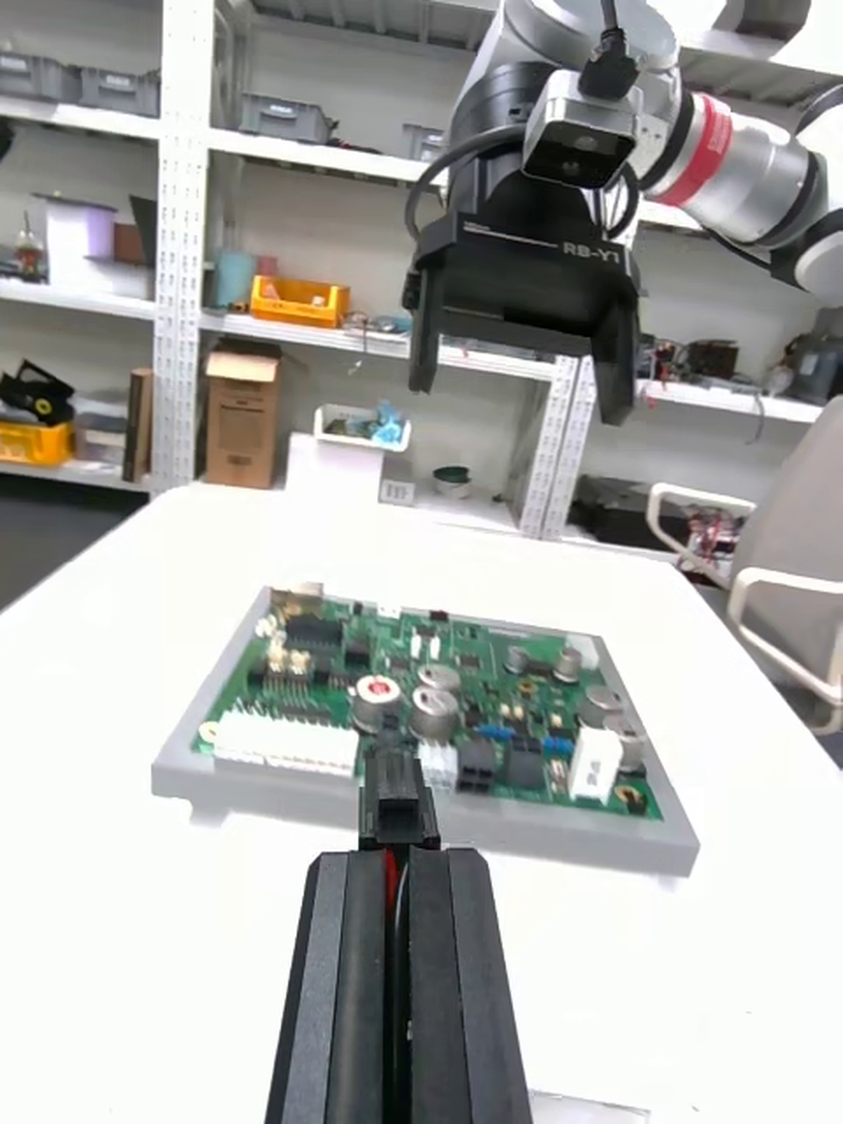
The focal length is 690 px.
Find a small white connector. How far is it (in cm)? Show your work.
Pixel: (596, 763)
Edge pixels: (587, 797), (604, 729)
Size in pixels = sqrt((604 - 587)^2 + (797 - 729)^2) = 70 px
Physical size ≈ 2.8 cm
Distance from the camera = focal length * physical size / size in pixels = 690 * 2.8 / 70 = 27.6 cm
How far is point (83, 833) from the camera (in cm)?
39.7
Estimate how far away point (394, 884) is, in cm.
10.1
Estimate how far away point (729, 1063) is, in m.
0.327
